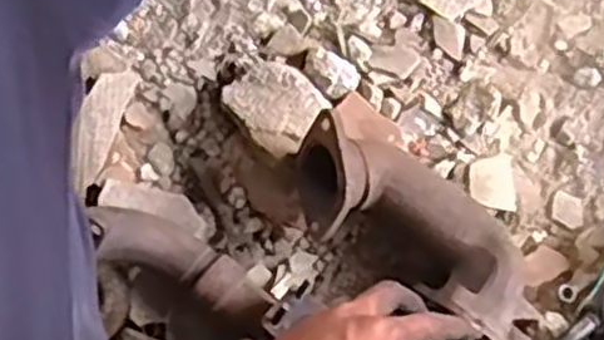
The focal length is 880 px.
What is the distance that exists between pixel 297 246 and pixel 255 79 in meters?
0.15

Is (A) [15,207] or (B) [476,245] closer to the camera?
(A) [15,207]

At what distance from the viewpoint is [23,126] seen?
0.43 meters

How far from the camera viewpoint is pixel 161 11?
0.84m

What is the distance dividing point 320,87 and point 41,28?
0.36 metres

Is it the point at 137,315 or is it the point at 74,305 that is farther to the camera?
the point at 137,315

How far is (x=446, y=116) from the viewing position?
80.7 cm

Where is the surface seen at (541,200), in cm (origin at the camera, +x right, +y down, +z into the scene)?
(22.2, 2.8, 80.5)

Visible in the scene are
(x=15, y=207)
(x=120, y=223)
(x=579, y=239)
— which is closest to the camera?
(x=15, y=207)

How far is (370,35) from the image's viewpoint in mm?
832

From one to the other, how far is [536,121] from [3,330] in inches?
21.40

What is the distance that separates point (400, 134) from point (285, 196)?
0.390ft

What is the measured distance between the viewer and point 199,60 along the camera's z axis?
824 mm

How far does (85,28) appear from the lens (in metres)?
0.55

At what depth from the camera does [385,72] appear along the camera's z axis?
81.7 cm

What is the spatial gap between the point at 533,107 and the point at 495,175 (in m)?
0.08

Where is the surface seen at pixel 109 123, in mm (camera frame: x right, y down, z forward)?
(-173, -42, 807)

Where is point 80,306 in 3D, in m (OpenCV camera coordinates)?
(-0.115, 0.071, 0.467)

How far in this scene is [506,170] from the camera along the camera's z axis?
79.4cm

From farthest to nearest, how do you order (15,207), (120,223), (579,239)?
(579,239) → (120,223) → (15,207)

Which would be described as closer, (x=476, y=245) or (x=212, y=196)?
(x=476, y=245)

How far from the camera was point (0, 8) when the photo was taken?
428 millimetres

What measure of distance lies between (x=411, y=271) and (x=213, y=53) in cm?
27.1
